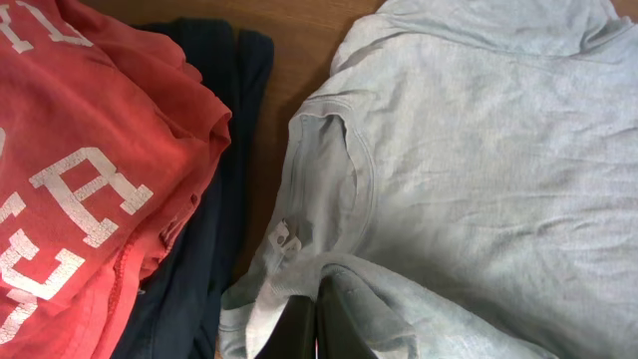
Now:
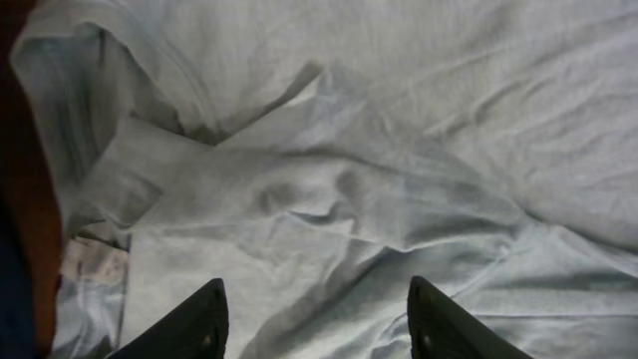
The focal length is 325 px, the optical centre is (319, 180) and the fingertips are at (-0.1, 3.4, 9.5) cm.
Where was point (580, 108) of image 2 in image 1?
[614, 248]
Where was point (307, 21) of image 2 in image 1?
[445, 144]
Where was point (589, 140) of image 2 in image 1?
[618, 272]
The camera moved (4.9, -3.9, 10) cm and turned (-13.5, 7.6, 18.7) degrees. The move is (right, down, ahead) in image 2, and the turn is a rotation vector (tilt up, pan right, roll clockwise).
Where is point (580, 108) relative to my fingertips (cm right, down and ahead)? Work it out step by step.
In image 1: (614, 248)
Lens distortion: small
Corrected for the turn = (614, 248) rotated by (13.5, -7.6, -18.7) degrees = (540, 86)
Shift in x = 540 − 580 = -40 px
Pixels from centre = 540 − 319 = 221 px
Depth = (focal length × move right − pixels from centre × move ahead) / shift = (325 × 4.9 − 221 × 10) / (-40) = (1592.5 − 2210) / (-40) = -617.5 / (-40) = 15.4 cm
Right of the camera ≈ 12.6 cm
Down from the camera ≈ -3.5 cm
From the fingertips = (right, down, depth) − fingertips = (12.6, -3.5, 15.4) − (-0.1, 3.4, 9.5) = (12.7, -6.9, 5.9) cm
If I closed now, would that point be between the fingertips? no
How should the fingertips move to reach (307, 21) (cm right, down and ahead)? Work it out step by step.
In image 1: (445, 144)
Lens distortion: small
Corrected for the turn = (445, 144) rotated by (13.5, -7.6, -18.7) degrees = (374, 33)
Shift in x = 374 − 307 = 67 px
Pixels from centre = 374 − 319 = 55 px
Depth = (focal length × move right − pixels from centre × move ahead) / shift = (325 × 4.9 − 55 × 10) / 67 = (1592.5 − 550) / 67 = 1042.5 / 67 = 15.6 cm
Right of the camera = (x − centre x) × depth / focal length = (307 − 319) × 15.6 / 325 = -0.6 cm
Down from the camera = (y − centre y) × depth / focal length = (21 − 180) × 15.6 / 325 = -7.6 cm
From the fingertips = (right, down, depth) − fingertips = (-0.6, -7.6, 15.6) − (-0.1, 3.4, 9.5) = (-0.5, -11.0, 6.1) cm
If I closed now, would that point be between the fingertips? no
